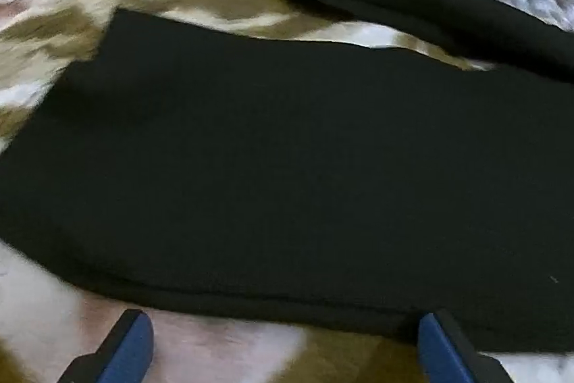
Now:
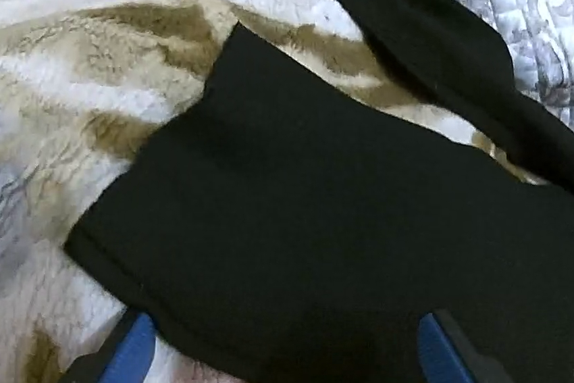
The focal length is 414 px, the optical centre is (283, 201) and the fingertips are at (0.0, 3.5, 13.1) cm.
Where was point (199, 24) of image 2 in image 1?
[79, 19]
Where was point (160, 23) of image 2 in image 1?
[41, 28]
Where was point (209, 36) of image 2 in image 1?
[90, 25]
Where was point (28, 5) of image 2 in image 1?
out of view
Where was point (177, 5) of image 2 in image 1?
[56, 10]
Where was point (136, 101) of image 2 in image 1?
[21, 94]
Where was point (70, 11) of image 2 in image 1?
out of view
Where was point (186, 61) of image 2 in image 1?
[68, 51]
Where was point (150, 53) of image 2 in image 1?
[36, 54]
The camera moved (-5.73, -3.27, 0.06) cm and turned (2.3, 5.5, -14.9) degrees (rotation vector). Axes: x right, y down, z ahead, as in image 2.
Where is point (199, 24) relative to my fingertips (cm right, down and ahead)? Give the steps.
In image 1: (79, 19)
Lens distortion: too large to triangulate
Depth: about 17.5 cm
Right of the camera: about -3.8 cm
Down from the camera: about -8.1 cm
Offset = (right, down, depth) - fingertips = (-3.8, -8.1, 17.5) - (0.0, 3.5, 13.1) = (-3.8, -11.6, 4.4) cm
Is that point where the fingertips would close? no
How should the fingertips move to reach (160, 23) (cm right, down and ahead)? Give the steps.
In image 1: (41, 28)
Lens distortion: too large to triangulate
Depth: about 16.0 cm
Right of the camera: about -5.2 cm
Down from the camera: about -7.6 cm
Offset = (right, down, depth) - fingertips = (-5.2, -7.6, 16.0) - (0.0, 3.5, 13.1) = (-5.2, -11.1, 2.9) cm
Is that point where the fingertips would close? no
